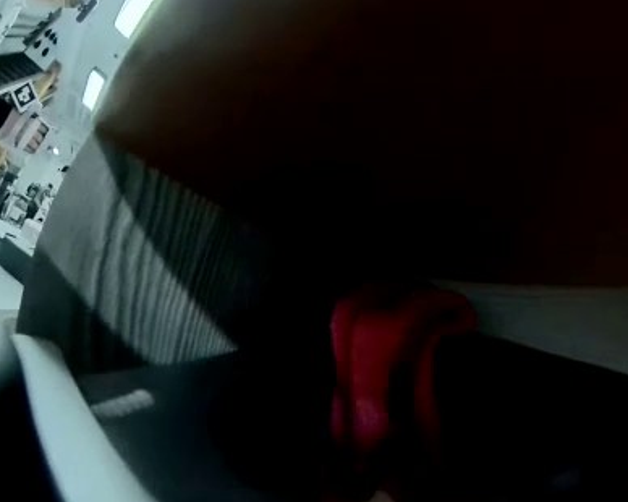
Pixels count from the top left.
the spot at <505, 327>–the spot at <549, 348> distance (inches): 0.9
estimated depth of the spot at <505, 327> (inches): 3.5
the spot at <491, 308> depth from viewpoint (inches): 3.8
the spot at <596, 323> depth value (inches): 2.5
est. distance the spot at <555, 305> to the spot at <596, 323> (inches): 0.8
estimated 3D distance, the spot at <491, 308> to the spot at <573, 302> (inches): 1.6
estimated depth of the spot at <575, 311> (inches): 2.8
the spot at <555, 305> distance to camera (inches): 3.1
